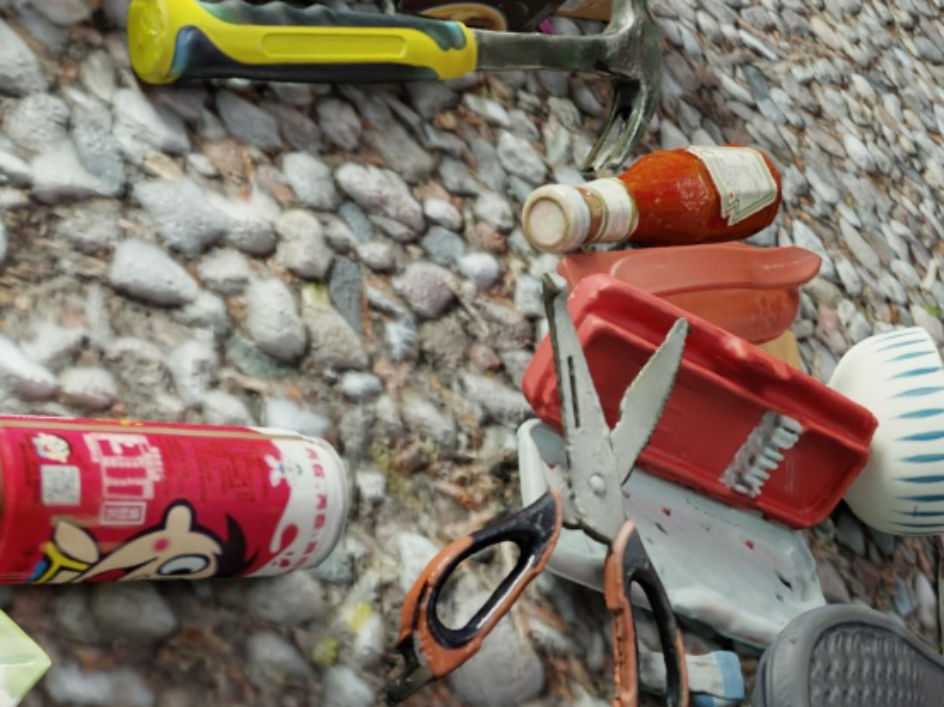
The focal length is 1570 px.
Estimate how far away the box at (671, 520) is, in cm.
75.5
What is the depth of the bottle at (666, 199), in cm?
85.7
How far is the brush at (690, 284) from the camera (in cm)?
80.5
